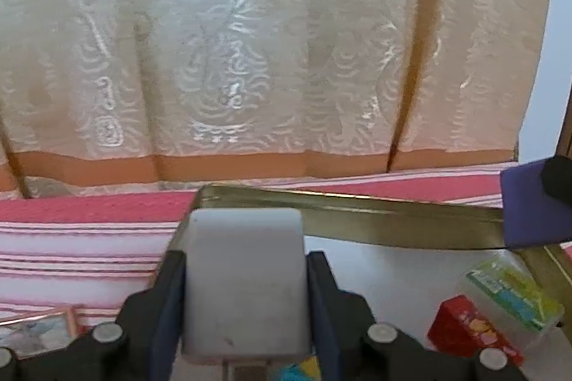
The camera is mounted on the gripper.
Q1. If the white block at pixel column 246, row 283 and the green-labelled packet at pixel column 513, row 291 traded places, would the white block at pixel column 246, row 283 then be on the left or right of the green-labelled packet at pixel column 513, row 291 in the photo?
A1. Right.

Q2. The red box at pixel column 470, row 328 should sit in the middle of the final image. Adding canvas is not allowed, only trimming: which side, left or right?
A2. Left.

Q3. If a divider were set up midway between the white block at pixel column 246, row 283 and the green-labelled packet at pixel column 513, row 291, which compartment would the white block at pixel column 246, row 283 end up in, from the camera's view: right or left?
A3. Left.

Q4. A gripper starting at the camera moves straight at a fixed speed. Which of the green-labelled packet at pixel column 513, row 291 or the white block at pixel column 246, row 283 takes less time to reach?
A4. The white block.

